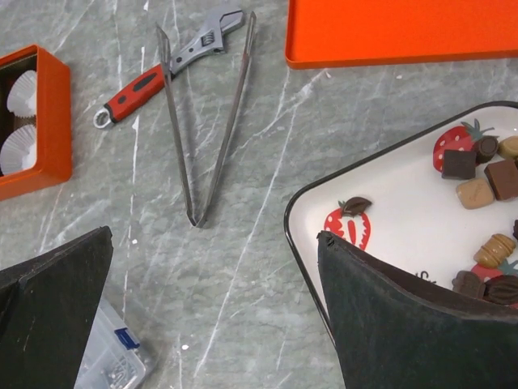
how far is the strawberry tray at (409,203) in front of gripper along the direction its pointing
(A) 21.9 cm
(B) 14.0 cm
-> (B) 14.0 cm
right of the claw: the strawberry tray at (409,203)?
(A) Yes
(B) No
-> (A) Yes
